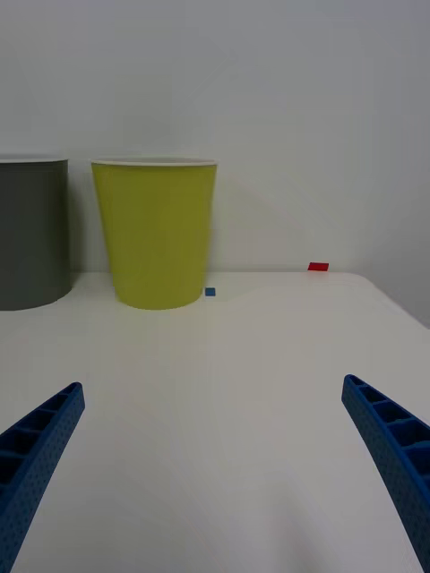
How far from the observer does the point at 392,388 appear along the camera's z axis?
410mm

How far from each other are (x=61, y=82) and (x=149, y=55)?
0.15 m

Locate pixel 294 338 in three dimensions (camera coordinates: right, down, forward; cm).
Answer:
(11.6, 7.5, 50.8)

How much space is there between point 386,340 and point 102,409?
0.40 meters

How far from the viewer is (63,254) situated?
1.945 ft

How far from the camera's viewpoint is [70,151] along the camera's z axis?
63.8 centimetres

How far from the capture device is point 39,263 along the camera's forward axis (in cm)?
54.9

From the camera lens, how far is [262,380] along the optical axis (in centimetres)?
41.6

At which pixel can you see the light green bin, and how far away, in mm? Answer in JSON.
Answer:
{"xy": [159, 234], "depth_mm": 520}

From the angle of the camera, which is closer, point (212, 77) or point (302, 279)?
point (212, 77)

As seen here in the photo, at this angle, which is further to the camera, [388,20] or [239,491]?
[388,20]

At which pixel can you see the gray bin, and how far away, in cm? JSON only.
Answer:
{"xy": [30, 231], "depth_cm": 51.9}

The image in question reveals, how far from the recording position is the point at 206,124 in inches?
24.91

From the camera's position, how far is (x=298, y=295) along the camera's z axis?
65.3 centimetres

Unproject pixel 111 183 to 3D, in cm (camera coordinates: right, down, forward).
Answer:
(-14.4, -14.7, 49.3)

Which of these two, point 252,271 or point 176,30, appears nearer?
point 176,30

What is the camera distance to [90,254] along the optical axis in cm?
72.8

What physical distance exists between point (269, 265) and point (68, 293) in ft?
1.34

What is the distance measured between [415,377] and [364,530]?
0.764 ft
